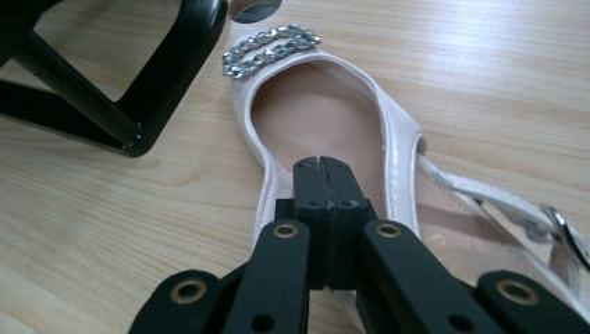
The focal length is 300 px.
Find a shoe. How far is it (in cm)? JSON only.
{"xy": [313, 107], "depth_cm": 19.3}
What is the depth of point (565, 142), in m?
0.16
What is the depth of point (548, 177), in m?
0.15
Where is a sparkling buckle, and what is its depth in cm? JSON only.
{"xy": [304, 41], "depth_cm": 17.7}
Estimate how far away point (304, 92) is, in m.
0.20
